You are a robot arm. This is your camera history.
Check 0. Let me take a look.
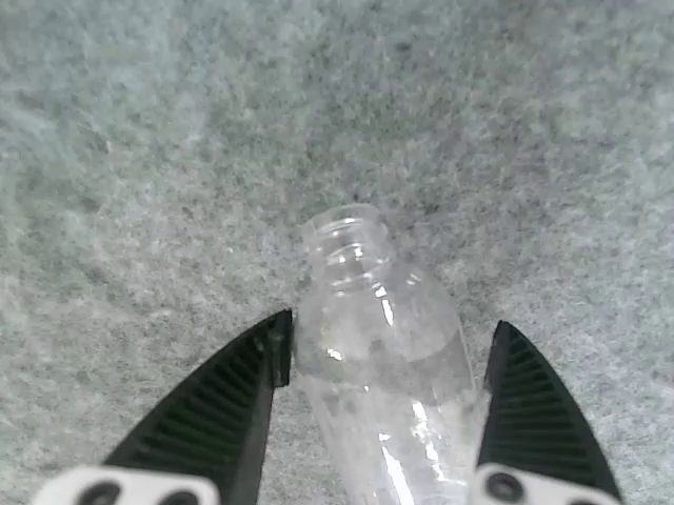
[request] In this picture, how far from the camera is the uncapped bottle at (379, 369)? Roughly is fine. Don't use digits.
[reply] thirteen centimetres
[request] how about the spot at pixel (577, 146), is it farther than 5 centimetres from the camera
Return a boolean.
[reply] true
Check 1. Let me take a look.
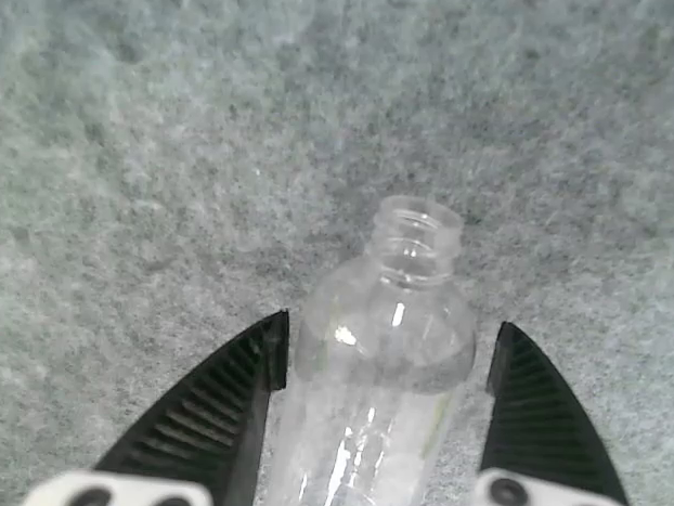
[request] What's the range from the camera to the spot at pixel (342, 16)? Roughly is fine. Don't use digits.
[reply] eleven centimetres
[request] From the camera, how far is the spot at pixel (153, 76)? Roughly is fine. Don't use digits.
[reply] eleven centimetres
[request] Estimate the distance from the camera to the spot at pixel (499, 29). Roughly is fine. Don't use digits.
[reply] eleven centimetres
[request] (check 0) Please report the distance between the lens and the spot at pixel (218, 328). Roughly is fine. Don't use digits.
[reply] fourteen centimetres
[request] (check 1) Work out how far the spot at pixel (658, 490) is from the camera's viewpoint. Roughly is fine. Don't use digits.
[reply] sixteen centimetres
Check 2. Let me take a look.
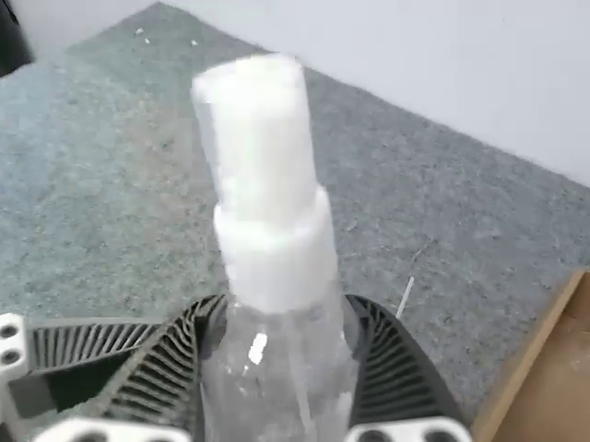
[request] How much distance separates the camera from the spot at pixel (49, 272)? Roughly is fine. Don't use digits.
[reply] thirty-six centimetres
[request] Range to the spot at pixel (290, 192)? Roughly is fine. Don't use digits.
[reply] eight centimetres
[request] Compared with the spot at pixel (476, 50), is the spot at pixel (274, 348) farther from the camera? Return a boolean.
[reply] false
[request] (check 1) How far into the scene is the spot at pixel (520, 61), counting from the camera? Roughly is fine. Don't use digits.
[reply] eleven centimetres
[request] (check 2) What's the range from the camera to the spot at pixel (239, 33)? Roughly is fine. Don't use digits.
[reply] sixty-one centimetres
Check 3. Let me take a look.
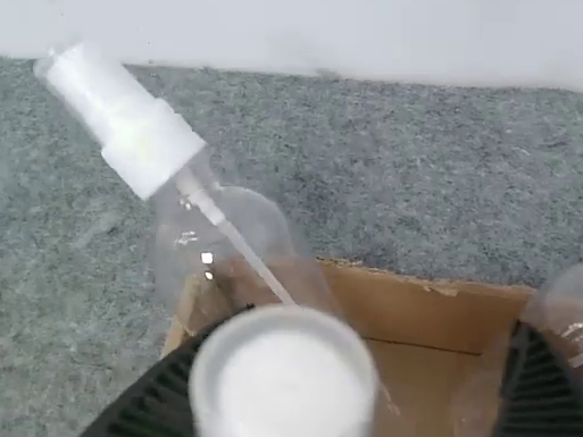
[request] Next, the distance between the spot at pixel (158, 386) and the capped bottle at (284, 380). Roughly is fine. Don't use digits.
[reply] three centimetres
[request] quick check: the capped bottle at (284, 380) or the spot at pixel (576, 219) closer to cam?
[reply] the capped bottle at (284, 380)
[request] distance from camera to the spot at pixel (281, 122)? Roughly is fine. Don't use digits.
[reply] twenty-eight centimetres
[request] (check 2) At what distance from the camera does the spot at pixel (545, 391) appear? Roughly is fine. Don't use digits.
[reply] twenty-nine centimetres
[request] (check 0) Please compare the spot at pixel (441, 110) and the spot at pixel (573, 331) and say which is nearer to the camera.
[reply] the spot at pixel (441, 110)
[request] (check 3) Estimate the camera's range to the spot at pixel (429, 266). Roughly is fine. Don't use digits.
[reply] twenty-three centimetres
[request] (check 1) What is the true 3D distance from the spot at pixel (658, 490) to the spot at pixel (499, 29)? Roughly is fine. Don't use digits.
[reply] sixteen centimetres
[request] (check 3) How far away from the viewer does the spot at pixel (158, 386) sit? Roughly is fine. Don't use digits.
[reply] nine centimetres
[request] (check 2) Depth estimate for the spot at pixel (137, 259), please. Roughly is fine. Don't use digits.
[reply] thirty-seven centimetres
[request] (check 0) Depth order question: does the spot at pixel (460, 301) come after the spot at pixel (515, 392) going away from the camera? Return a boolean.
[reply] true
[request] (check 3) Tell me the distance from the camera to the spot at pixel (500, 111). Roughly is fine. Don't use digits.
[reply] twenty-eight centimetres
